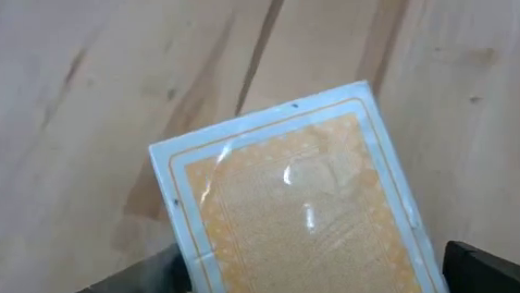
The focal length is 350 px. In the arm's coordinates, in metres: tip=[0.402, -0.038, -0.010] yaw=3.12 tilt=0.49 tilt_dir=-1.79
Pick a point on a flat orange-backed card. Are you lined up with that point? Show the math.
Flat orange-backed card: at (306, 235)
Where the gripper would land: (319, 256)
Error right in the picture ≈ -0.007 m
Error up in the picture ≈ 0.006 m
Picture right, in the arm's axes = (cos(yaw), sin(yaw)) = (cos(3.12), sin(3.12)) = (-1.000, 0.022)
Picture up, in the arm's axes = (-sin(yaw), cos(yaw)) = (-0.022, -1.000)
Move = error right × picture right + error up × picture up = -0.007 × (-1.000, 0.022) + 0.006 × (-0.022, -1.000) = (0.007, -0.006) m
Goal = tip + move = (0.402, -0.038) + (0.007, -0.006) = (0.409, -0.044) m
Distance to move = √(0.007² + (-0.006)²) = 0.009 m
Lined up (within 0.02 m)? 0.009 < 0.02, so yes
